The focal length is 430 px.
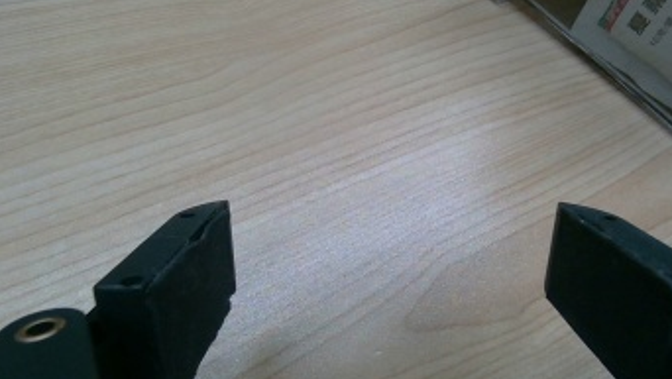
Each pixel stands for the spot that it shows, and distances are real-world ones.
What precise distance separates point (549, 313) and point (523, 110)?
0.086 meters

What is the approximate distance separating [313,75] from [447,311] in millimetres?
111

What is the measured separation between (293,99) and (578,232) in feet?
0.393

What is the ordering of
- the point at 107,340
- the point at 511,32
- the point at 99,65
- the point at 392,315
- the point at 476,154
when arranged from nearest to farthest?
the point at 107,340 < the point at 392,315 < the point at 476,154 < the point at 99,65 < the point at 511,32

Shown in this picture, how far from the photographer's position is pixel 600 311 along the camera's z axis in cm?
7.8

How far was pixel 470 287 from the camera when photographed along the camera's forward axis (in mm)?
128

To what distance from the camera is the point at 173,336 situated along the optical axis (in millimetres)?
71

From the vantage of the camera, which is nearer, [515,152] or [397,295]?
[397,295]

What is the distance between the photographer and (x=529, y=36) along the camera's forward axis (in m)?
0.203

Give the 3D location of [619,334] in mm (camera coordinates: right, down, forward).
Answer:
(50, 26, 73)

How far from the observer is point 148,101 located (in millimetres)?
171

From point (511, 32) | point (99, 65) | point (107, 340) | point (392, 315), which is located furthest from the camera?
point (511, 32)

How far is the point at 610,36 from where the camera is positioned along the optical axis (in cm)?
17.6

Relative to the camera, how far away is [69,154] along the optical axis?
154 mm

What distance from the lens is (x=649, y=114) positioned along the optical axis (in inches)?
6.81

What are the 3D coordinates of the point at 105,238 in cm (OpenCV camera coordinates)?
(-7.2, 1.5, 13.5)

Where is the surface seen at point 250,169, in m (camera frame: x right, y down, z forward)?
(-0.030, -0.007, 0.152)

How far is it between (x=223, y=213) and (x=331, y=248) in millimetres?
50

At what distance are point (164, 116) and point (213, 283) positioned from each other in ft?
0.331

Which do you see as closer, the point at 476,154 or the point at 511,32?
the point at 476,154

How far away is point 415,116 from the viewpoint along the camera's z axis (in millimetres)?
169

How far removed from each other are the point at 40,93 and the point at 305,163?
0.363 feet

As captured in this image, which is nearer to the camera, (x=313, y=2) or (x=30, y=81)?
(x=30, y=81)
